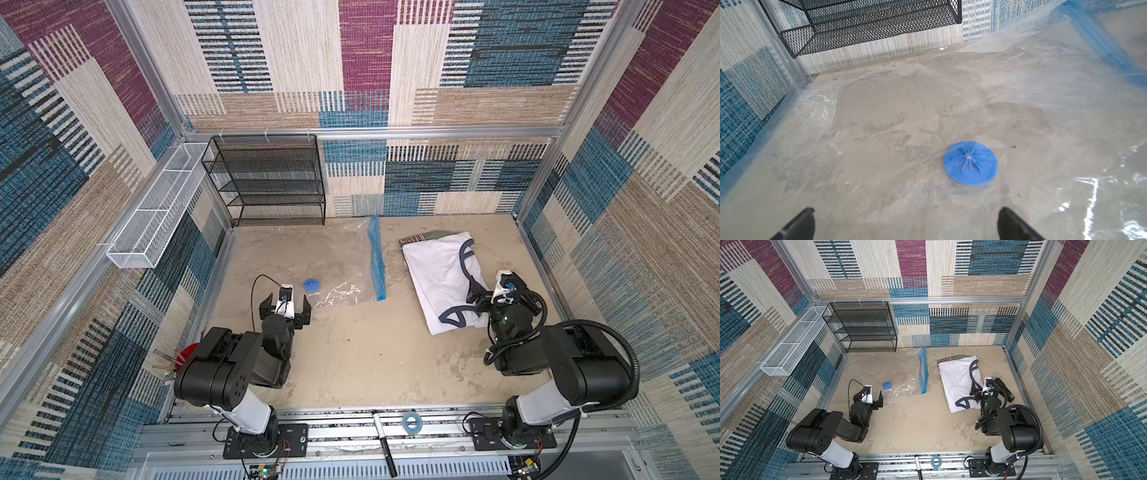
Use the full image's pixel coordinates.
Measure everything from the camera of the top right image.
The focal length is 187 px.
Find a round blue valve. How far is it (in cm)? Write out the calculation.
Position in the image: (970, 163)
Opposite edges: (943, 163), (997, 163)
Apparent size = 997 - 943 = 54 px
Real size ~ 5.1 cm
Distance from the camera = focal length * real size / apparent size = 187 * 5.1 / 54 = 17.7 cm
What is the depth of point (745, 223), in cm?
20.4
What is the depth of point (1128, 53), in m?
0.28
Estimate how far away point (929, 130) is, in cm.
24.7
